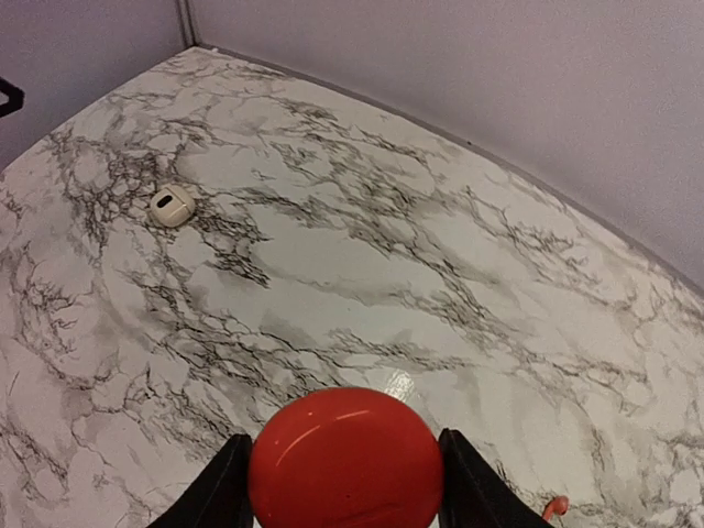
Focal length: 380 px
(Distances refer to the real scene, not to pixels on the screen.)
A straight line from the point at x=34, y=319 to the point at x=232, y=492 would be 0.391 m long.
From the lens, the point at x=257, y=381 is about 0.296 m away.
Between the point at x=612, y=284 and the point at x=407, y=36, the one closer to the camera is the point at x=612, y=284.
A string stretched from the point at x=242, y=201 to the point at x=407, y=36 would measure 0.316 m.
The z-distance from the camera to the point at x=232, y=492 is 0.072 m.
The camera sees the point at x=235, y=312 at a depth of 0.332 m.
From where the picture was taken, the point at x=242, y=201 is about 0.411 m away.
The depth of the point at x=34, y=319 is 0.313 m.
